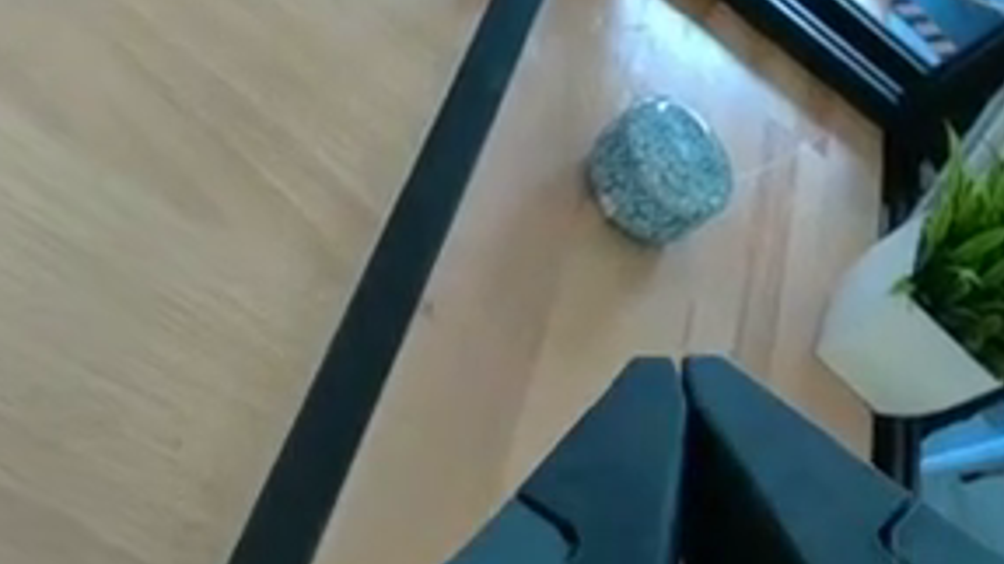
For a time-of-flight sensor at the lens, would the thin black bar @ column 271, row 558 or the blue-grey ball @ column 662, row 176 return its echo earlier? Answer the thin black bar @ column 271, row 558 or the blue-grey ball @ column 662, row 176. the thin black bar
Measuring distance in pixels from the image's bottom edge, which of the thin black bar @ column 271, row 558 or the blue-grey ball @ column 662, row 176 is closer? the thin black bar
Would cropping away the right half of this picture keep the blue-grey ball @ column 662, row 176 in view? no
